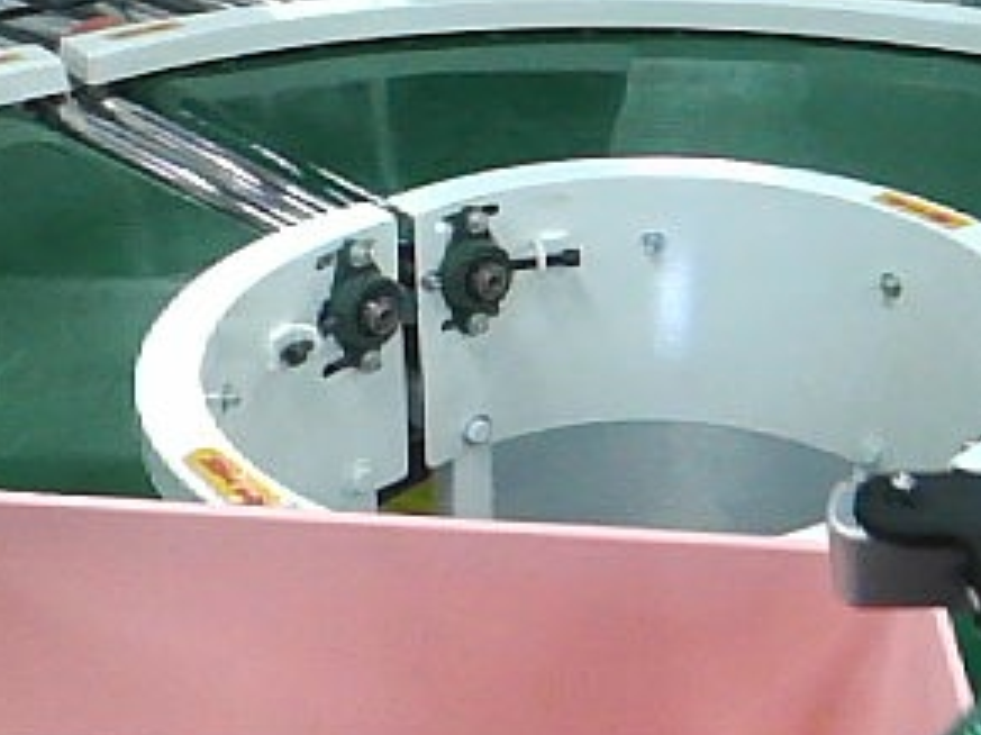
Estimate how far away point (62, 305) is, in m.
1.217
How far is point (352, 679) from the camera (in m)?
0.520
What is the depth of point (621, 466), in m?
2.487
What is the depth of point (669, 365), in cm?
141.4
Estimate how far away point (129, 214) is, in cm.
138.3
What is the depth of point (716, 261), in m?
1.360
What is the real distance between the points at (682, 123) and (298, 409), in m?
0.535
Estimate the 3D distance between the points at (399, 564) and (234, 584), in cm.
5.0
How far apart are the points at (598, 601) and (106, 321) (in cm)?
75.3
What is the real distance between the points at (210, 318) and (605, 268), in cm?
38.0
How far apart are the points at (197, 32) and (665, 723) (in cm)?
131.2
